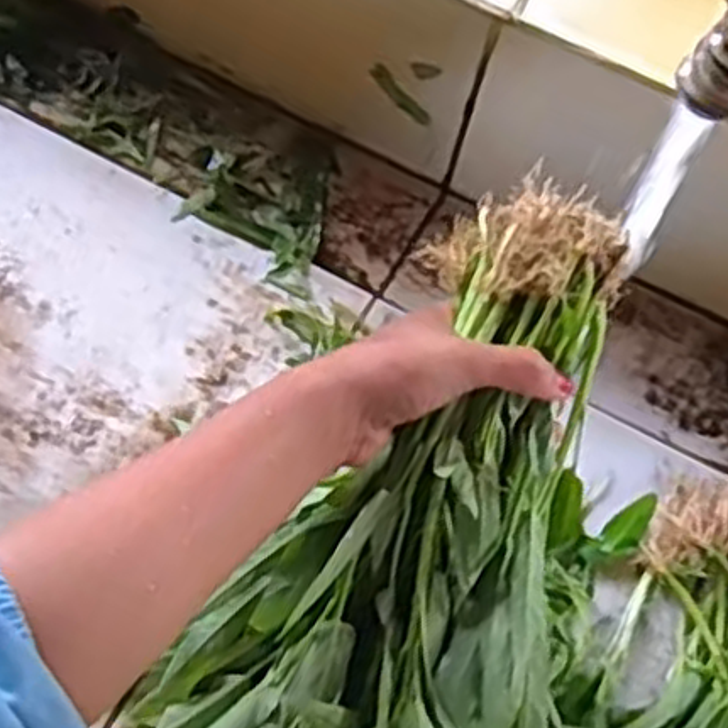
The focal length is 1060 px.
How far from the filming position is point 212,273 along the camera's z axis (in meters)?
0.672

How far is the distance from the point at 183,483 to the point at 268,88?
40.3 centimetres

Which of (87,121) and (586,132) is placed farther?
(87,121)

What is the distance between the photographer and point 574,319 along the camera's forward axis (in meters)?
0.485

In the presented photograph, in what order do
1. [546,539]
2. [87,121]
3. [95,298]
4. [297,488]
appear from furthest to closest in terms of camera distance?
[87,121] > [95,298] > [546,539] > [297,488]

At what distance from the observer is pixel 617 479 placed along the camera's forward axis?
644 mm

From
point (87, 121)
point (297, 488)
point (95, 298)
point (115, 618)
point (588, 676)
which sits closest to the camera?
point (115, 618)

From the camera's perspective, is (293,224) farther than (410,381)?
Yes

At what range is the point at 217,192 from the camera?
0.701 m

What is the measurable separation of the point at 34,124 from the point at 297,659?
425 millimetres

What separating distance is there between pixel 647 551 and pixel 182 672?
0.278 m

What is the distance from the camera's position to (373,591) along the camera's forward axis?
18.31 inches

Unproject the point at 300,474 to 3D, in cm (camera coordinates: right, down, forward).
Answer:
(-2.7, 4.6, 43.7)

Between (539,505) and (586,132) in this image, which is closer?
(539,505)

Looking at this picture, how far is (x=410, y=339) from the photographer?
45.5cm

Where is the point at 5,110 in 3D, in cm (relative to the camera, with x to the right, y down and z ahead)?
(-23.8, -16.7, 70.9)

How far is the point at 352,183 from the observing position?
72.7 cm

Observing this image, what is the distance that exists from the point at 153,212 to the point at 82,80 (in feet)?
0.376

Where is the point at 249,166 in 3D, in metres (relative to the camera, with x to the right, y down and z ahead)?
(-0.077, -0.128, 0.715)

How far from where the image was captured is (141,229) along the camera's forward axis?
2.232ft

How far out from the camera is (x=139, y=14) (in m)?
0.735

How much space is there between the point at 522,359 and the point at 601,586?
0.204 metres

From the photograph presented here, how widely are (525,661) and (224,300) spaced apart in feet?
1.033
